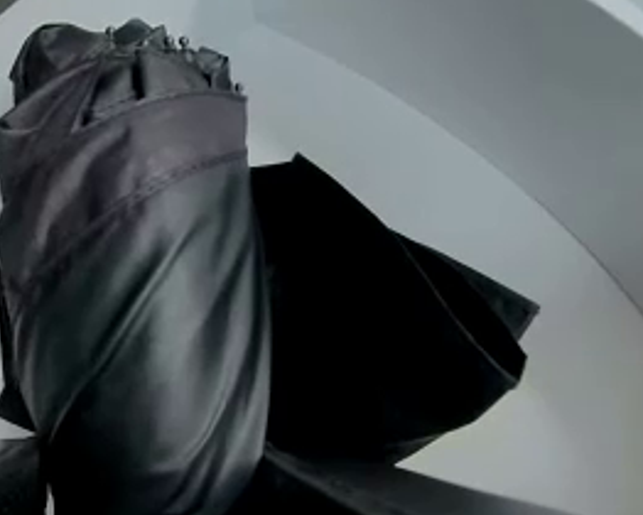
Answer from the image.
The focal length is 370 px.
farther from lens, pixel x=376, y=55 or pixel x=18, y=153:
Pixel x=376, y=55
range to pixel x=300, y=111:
0.170 m
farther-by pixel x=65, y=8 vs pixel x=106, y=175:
0.027 m
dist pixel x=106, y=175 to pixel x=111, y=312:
0.038 m
